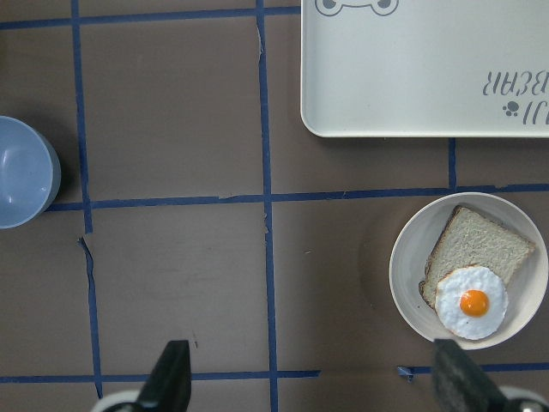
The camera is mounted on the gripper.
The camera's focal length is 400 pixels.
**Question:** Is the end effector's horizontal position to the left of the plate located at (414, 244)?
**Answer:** yes

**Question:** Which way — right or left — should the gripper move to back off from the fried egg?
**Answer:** left

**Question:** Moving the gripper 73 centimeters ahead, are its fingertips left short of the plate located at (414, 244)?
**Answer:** no

